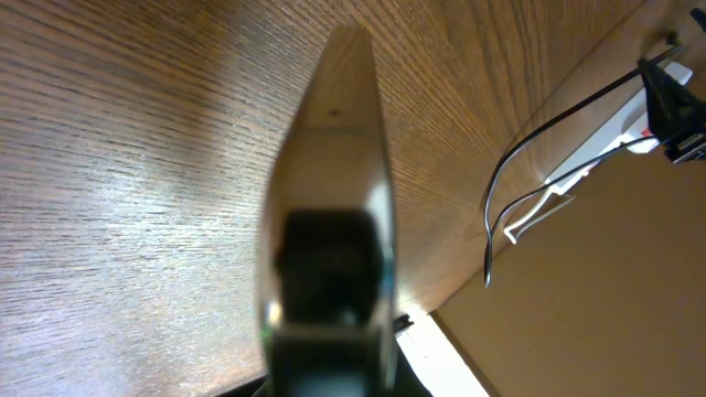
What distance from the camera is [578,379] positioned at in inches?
29.85

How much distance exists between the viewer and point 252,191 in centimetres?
13.6

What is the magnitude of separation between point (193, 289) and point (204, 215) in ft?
0.16

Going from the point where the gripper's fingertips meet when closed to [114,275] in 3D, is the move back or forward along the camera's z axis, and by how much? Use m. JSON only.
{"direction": "forward", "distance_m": 0.028}

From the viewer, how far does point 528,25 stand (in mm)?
172

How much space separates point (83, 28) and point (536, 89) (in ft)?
0.80

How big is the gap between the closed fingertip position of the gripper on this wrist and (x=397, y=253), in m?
0.22

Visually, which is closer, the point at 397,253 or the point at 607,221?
the point at 397,253

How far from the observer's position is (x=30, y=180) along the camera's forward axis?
0.277 feet

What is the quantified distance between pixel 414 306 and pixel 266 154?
21.09 inches

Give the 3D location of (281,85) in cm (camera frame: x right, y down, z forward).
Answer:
(-2.2, -3.5, 10.9)

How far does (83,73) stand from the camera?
0.07m

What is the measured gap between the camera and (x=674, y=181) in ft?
2.38

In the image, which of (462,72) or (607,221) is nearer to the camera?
(462,72)

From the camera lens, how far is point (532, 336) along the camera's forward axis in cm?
82.1

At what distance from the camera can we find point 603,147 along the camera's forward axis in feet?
1.53

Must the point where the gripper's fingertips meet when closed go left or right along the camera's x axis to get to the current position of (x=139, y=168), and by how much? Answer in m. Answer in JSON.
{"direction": "left", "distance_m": 0.059}

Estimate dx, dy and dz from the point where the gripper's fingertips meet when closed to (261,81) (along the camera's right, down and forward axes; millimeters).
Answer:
(-26, -68, 8)

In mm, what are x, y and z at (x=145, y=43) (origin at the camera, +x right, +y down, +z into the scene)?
(-46, -34, 78)

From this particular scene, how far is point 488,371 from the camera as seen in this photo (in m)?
0.87

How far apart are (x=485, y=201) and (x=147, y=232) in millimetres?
321

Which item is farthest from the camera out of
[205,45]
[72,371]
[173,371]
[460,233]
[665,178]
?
[665,178]

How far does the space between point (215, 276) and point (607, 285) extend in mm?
854

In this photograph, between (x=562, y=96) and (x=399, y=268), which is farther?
(x=399, y=268)

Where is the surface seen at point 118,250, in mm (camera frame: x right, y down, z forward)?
(-77, 17, 117)

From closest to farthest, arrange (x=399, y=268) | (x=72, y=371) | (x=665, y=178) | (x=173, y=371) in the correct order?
1. (x=72, y=371)
2. (x=173, y=371)
3. (x=399, y=268)
4. (x=665, y=178)

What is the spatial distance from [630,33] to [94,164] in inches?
13.80
